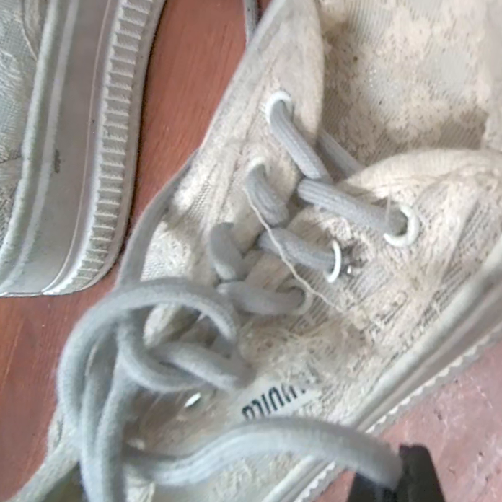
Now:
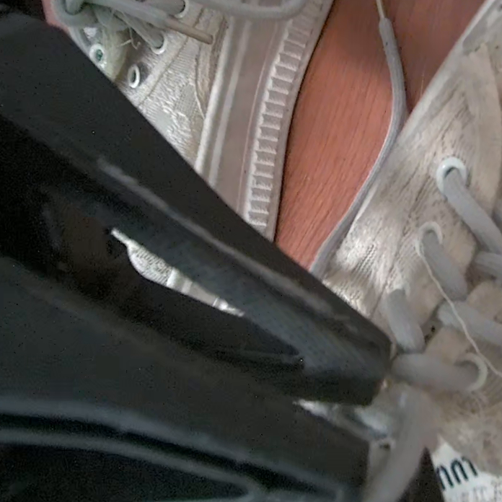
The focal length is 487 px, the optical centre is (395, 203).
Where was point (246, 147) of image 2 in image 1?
[93, 95]
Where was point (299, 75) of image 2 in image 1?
[153, 19]
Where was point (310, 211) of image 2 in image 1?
[170, 163]
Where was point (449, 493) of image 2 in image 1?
[279, 412]
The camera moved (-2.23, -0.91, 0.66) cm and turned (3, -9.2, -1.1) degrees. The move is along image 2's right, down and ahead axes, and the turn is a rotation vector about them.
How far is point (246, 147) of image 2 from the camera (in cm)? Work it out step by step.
In image 1: (93, 95)
Lens distortion: small, but non-square pixels can throw off triangulation
Estimated depth: about 19.8 cm
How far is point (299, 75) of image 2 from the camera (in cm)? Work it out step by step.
In image 1: (153, 19)
Lens distortion: small, but non-square pixels can throw off triangulation
Estimated depth: about 20.2 cm
